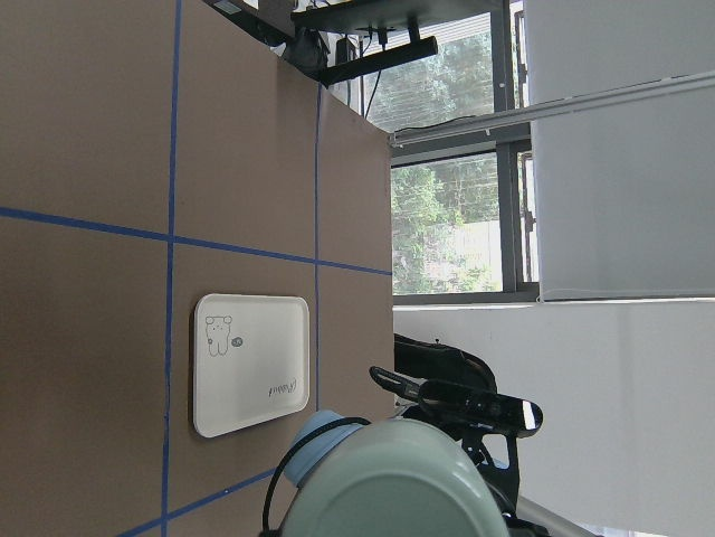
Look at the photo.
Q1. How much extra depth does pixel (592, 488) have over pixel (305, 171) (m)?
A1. Approximately 1.12 m

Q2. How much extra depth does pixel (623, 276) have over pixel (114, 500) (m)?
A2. Approximately 1.60 m

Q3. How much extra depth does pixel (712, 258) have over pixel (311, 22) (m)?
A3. Approximately 1.01 m

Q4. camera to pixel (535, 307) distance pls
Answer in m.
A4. Approximately 2.39 m

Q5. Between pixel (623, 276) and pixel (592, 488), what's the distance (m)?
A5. Approximately 0.92 m

